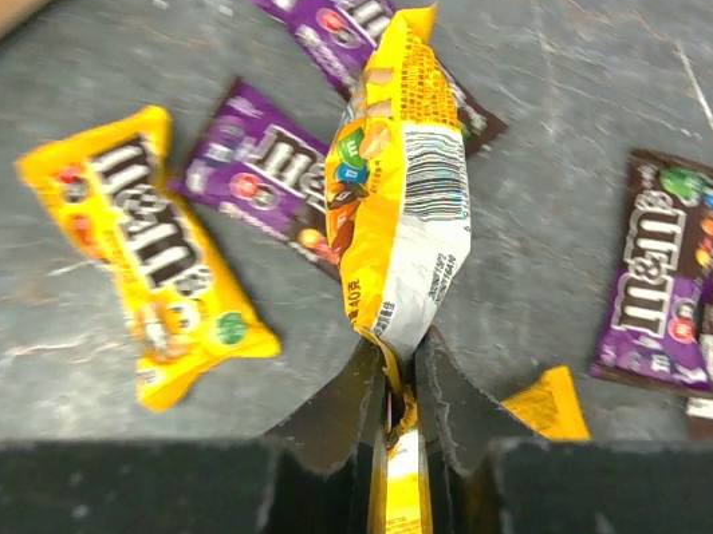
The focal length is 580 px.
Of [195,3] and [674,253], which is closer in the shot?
[674,253]

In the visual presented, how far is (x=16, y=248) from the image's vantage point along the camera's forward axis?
282 mm

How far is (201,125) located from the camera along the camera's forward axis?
288 mm

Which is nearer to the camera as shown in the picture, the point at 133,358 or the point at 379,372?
the point at 379,372

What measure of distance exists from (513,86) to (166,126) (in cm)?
17.3

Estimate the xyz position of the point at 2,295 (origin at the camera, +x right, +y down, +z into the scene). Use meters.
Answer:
(-0.162, 0.013, 0.280)

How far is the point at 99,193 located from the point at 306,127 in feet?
0.321

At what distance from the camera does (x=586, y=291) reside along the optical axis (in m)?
0.291

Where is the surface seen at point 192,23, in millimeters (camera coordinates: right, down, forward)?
(-79, -119, 291)

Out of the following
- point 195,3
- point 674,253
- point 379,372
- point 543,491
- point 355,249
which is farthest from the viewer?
point 195,3

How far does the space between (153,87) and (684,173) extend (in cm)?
26.4

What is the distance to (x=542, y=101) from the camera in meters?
0.296

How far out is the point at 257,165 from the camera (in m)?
0.270

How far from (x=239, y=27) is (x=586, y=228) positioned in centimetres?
20.3

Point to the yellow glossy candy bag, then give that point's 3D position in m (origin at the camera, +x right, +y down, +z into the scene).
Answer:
[401,204], at (0.010, -0.014, 0.132)

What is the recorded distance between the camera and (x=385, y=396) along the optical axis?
0.095 metres

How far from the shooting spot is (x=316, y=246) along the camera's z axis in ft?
0.878

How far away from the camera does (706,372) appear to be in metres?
0.263
